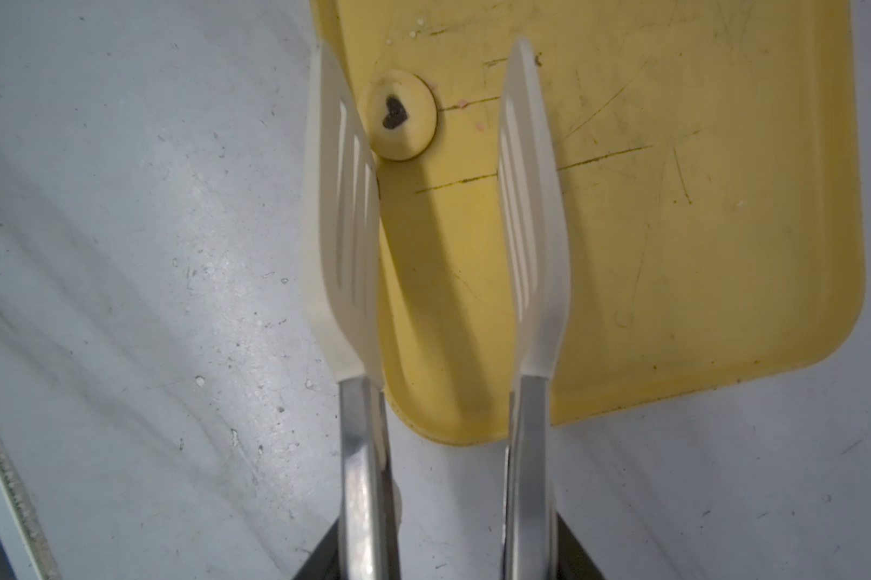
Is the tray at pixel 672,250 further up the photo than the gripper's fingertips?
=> Yes.
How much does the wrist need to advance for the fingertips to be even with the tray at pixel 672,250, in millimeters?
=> Roughly 99mm.
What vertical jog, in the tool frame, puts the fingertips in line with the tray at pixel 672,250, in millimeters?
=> About 42mm up.
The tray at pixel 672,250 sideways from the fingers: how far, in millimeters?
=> It comes to 101mm to the right.
